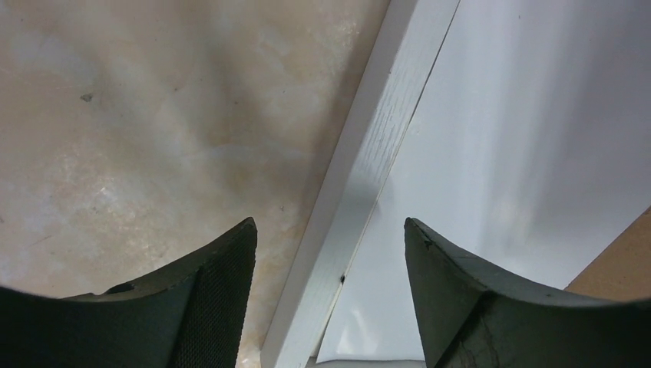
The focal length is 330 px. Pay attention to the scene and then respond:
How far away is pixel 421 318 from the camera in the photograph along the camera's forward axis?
121mm

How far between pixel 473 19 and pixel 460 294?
0.428 feet

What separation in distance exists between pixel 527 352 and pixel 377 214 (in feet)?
0.386

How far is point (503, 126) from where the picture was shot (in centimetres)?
18.4

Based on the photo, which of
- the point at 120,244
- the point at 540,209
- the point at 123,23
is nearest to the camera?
the point at 123,23

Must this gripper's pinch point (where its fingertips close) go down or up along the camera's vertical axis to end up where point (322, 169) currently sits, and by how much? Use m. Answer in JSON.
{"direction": "up", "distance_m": 0.027}

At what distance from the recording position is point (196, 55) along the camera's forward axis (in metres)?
0.134

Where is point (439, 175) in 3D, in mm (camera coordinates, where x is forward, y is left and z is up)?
(181, -59, 4)

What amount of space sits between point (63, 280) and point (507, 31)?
24.4cm

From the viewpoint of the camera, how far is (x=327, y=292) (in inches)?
6.56

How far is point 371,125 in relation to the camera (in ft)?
0.463

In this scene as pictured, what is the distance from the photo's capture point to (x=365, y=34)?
15.0 cm

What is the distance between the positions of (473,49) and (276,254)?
0.474 ft

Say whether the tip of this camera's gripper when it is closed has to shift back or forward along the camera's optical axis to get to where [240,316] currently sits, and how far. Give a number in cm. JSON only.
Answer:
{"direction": "back", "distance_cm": 3.0}

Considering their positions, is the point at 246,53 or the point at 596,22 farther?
the point at 596,22

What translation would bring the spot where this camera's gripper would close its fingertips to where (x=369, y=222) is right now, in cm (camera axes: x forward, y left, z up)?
(2.6, -2.0, -0.1)

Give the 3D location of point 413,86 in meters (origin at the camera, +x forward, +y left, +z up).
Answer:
(0.140, -0.035, 0.042)

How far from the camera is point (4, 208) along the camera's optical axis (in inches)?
5.30

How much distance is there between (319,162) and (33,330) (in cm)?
13.2

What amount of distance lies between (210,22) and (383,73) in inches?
2.86

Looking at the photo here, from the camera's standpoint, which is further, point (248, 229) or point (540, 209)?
point (540, 209)

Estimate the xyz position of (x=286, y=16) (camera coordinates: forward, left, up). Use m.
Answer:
(0.138, 0.019, 0.070)

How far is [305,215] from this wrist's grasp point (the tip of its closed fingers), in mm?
29

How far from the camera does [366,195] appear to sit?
15.4 cm

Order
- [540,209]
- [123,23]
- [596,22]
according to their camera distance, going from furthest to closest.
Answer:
1. [540,209]
2. [596,22]
3. [123,23]

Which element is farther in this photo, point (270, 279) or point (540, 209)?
point (540, 209)

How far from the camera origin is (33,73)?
0.398 feet
